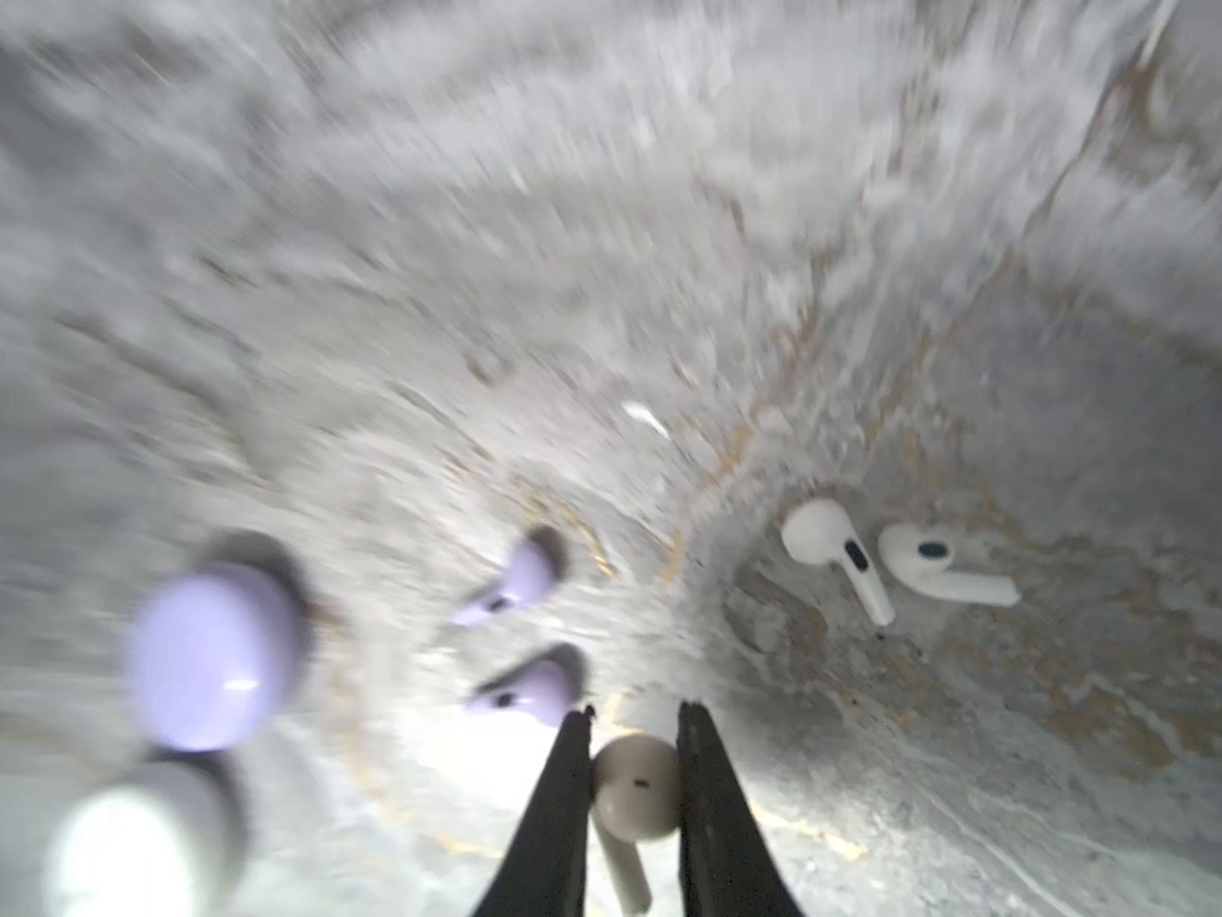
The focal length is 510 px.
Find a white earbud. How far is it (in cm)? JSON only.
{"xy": [918, 555], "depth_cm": 11.3}
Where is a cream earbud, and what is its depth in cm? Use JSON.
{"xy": [638, 766], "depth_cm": 8.3}
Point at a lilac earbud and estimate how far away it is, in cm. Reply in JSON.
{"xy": [531, 575], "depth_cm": 13.7}
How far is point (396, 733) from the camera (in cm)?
15.2
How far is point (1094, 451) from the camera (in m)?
0.122
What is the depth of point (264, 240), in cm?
17.7
